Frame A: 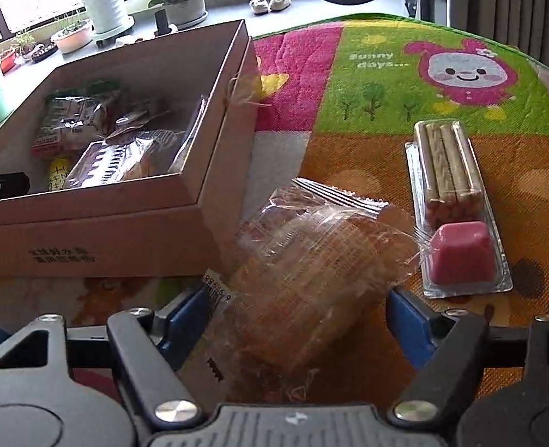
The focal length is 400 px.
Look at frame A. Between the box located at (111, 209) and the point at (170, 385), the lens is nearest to the point at (170, 385).
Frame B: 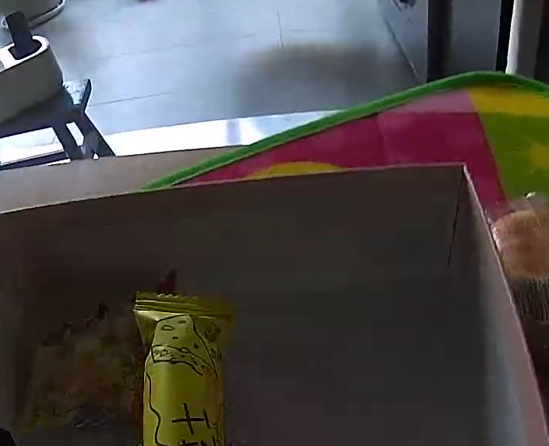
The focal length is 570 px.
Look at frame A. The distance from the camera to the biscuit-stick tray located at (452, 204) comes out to 19.2 centimetres.
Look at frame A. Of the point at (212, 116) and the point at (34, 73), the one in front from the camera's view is the point at (212, 116).
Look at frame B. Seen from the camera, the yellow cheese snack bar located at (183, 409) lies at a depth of 12.0 centimetres.
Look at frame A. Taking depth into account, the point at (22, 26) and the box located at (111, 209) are 385.7 centimetres apart.
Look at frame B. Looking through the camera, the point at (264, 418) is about 22.0 centimetres away.
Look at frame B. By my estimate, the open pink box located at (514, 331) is 17.2 centimetres from the camera.
